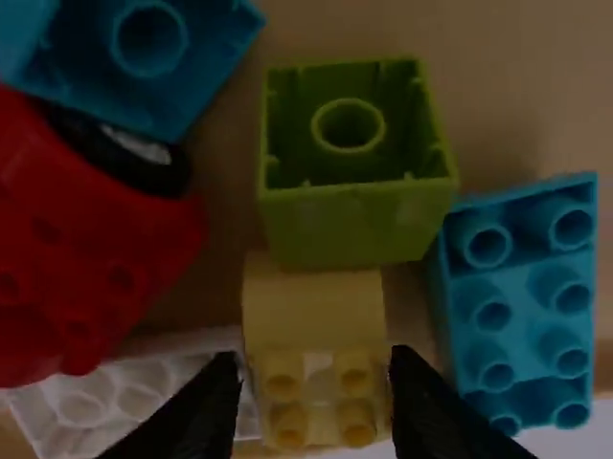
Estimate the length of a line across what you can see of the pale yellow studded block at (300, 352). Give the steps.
True span ≈ 3.3 cm
Edge pixels: (245, 354), (388, 349)
Span in pixels = sqrt((388 - 245)^2 + (354 - 349)^2) = 143 px
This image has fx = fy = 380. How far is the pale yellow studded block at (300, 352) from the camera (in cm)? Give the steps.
Distance from the camera = focal length * true span / span in pixels = 380 * 3.3 / 143 = 8.8 cm
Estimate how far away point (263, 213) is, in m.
0.063
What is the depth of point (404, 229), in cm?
6.9
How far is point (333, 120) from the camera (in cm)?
7.1
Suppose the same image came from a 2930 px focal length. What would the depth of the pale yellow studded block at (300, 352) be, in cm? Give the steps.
Distance from the camera = focal length * true span / span in pixels = 2930 * 3.3 / 143 = 67.6 cm
